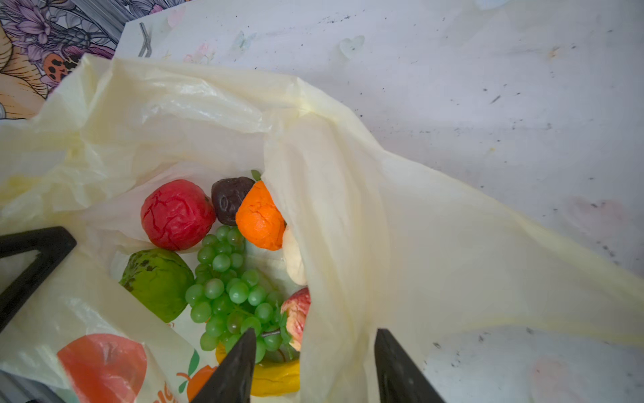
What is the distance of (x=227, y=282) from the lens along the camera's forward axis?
9.29 inches

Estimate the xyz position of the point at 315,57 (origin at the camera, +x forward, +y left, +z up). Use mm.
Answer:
(316, 0, 204)

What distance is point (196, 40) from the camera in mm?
431

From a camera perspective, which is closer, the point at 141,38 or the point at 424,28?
the point at 424,28

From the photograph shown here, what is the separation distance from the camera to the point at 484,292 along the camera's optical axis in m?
0.194

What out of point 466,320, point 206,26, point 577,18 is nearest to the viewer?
point 466,320

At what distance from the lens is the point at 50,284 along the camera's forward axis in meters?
0.146

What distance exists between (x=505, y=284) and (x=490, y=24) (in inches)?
9.96

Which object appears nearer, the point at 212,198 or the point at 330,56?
the point at 212,198

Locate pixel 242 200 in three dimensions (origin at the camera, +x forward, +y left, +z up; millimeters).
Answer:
(243, 79, 13)

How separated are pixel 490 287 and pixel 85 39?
2.952 feet

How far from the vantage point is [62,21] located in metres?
0.504

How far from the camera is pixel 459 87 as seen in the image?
23.9 centimetres

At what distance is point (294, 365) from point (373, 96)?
0.283 m

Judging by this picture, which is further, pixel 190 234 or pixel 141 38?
pixel 141 38

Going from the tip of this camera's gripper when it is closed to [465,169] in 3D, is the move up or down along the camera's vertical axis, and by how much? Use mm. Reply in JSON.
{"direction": "up", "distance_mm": 90}

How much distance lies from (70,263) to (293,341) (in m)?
0.170

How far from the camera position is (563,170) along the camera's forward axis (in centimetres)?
19.3

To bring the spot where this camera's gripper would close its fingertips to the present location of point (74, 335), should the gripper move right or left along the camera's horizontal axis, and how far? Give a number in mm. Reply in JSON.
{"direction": "left", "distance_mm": 157}

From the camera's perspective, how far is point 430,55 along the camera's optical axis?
258mm

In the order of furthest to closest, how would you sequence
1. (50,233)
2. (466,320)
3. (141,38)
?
(141,38), (466,320), (50,233)

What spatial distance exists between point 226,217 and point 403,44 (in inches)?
11.22

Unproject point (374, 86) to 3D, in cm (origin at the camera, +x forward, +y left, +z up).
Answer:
(27.4, -7.2, 14.4)

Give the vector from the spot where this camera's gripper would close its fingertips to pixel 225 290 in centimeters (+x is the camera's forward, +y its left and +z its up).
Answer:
(14.1, 9.2, -2.4)

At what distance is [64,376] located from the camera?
0.140 m

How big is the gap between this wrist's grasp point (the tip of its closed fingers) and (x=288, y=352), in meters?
0.148

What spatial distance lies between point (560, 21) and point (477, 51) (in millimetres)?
69
